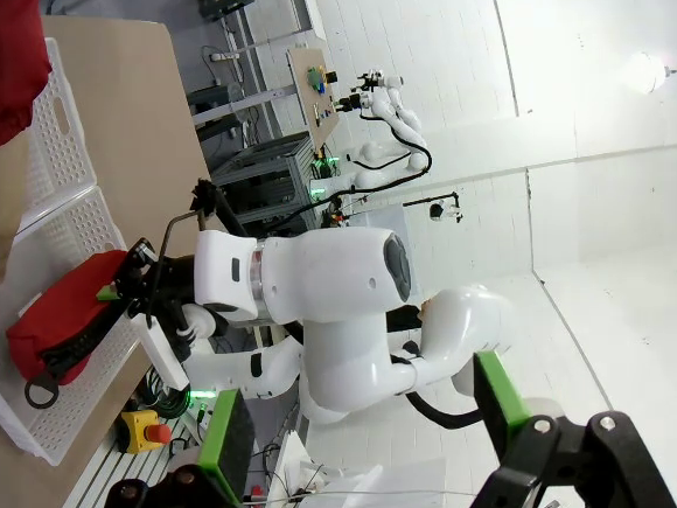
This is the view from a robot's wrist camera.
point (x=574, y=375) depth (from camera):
265 cm
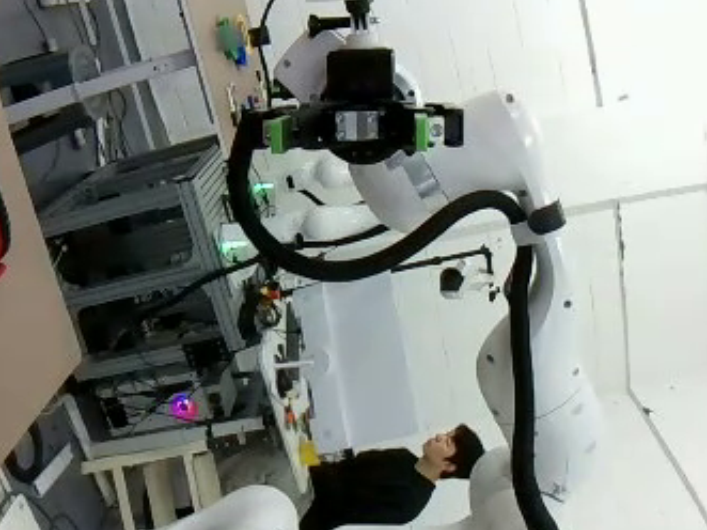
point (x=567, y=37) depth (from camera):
376 cm
